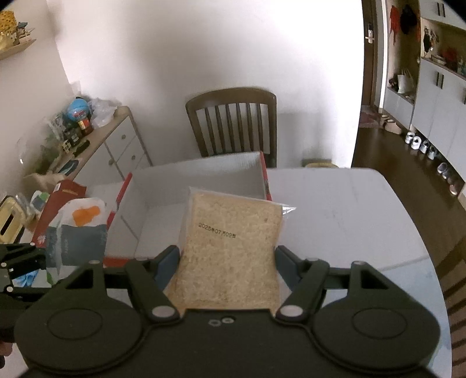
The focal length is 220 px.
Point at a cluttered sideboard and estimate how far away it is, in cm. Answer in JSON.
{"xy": [116, 145], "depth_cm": 94.9}
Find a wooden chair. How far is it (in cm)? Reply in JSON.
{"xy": [233, 121], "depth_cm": 109.3}
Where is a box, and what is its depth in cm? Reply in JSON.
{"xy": [204, 174], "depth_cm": 42.9}
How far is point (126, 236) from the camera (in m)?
0.380
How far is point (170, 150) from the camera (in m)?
1.253
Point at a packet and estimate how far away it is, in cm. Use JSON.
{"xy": [78, 229], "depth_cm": 18.6}
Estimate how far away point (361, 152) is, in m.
1.742
